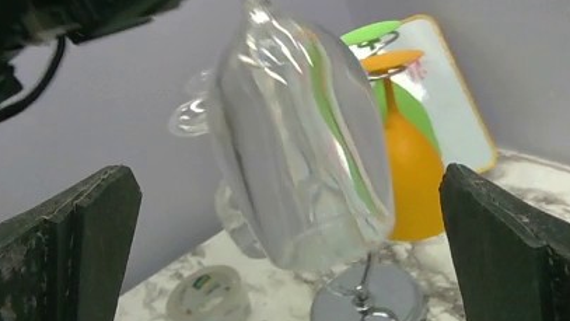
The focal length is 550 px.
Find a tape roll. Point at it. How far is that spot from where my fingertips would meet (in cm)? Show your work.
Where the fingertips would meet: at (286, 177), depth ≈ 14.9 cm
Tape roll: at (206, 302), depth ≈ 74.9 cm
Ahead = object depth - fingertip depth = 74.9 - 14.9 = 60.0 cm
Right of the fingertips ≈ -13.3 cm
Down from the fingertips ≈ 25.0 cm
Total distance = √(ahead² + right² + down²) = √(60.0² + (-13.3)² + 25.0²) = 66.3 cm
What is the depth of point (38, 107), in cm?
80.7
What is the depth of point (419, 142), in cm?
51.8
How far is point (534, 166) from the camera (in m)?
0.875
